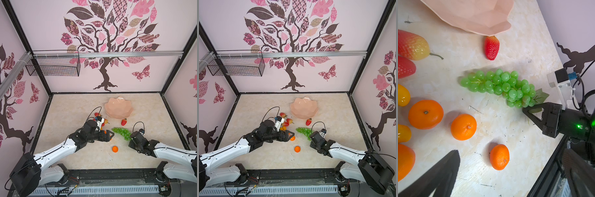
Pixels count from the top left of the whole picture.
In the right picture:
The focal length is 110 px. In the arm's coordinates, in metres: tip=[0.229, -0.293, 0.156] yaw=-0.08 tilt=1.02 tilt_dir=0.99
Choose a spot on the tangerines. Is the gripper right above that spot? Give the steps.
Tangerines: at (463, 127)
Where the gripper would land: (461, 148)
Error right in the image ~ -0.011 m
Error up in the image ~ 0.032 m
Image right, in the arm's axes = (cos(yaw), sin(yaw)) = (cos(-0.08), sin(-0.08)) = (0.997, -0.080)
Image up, in the arm's axes = (-sin(yaw), cos(yaw)) = (0.080, 0.997)
Move = error right * image right + error up * image up = -0.011 * (0.997, -0.080) + 0.032 * (0.080, 0.997) = (-0.008, 0.033) m
Target = tip + move = (0.229, -0.293) + (-0.008, 0.033) = (0.221, -0.260) m
Distance to move = sqrt((-0.008)**2 + 0.033**2) = 0.034 m
Lined up (within 0.02 m)? 0.034 >= 0.02, so no
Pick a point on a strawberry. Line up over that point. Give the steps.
Strawberry: at (491, 47)
Where the gripper would land: (461, 148)
Error right in the image ~ 0.029 m
Error up in the image ~ 0.211 m
Image right, in the arm's axes = (cos(yaw), sin(yaw)) = (cos(-0.08), sin(-0.08)) = (0.997, -0.080)
Image up, in the arm's axes = (-sin(yaw), cos(yaw)) = (0.080, 0.997)
Move = error right * image right + error up * image up = 0.029 * (0.997, -0.080) + 0.211 * (0.080, 0.997) = (0.046, 0.208) m
Target = tip + move = (0.229, -0.293) + (0.046, 0.208) = (0.275, -0.085) m
Distance to move = sqrt(0.046**2 + 0.208**2) = 0.213 m
Already lined up (within 0.02 m)? 0.213 >= 0.02, so no
